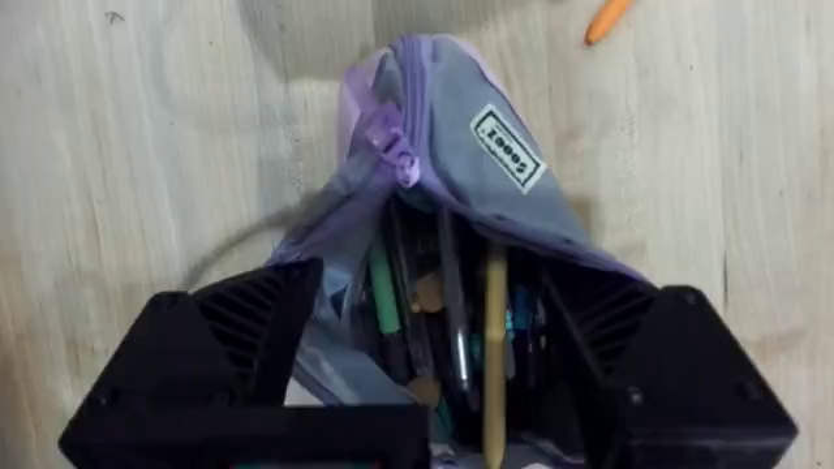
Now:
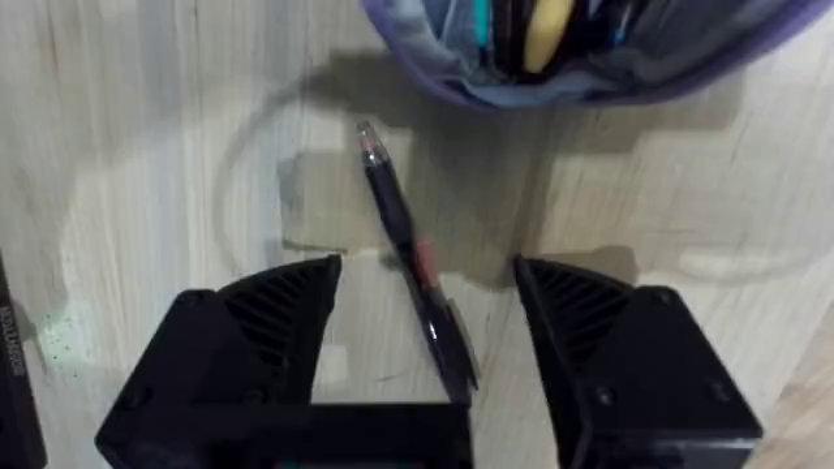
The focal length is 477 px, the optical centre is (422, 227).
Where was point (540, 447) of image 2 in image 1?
out of view
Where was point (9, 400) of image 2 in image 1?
out of view
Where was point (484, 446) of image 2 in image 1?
out of view
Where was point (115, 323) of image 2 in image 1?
out of view
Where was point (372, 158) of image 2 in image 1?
out of view
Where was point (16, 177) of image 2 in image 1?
out of view
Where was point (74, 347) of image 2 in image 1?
out of view
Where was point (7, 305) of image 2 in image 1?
out of view
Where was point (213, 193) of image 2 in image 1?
out of view
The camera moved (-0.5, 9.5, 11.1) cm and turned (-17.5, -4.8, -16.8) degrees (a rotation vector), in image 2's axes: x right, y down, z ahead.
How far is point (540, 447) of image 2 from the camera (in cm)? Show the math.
In image 1: out of view, so can't triangulate
Depth by eye ≈ 24.8 cm
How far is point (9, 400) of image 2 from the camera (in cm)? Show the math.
In image 1: out of view, so can't triangulate
Depth by eye ≈ 26.1 cm
